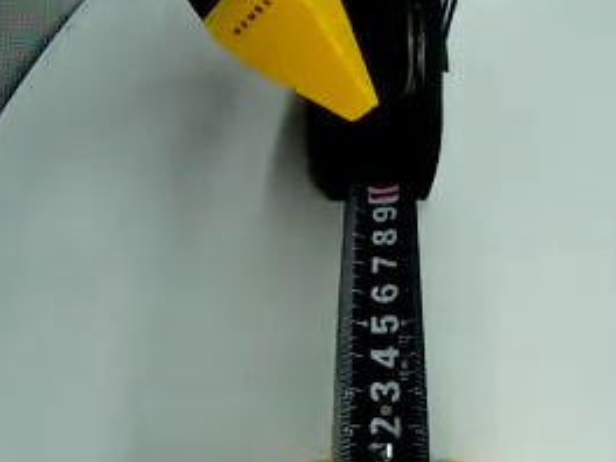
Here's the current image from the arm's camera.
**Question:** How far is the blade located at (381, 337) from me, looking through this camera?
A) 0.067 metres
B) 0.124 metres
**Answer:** B) 0.124 metres

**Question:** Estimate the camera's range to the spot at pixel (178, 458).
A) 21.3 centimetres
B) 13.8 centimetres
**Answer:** B) 13.8 centimetres

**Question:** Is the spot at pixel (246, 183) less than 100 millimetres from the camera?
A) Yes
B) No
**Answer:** B) No

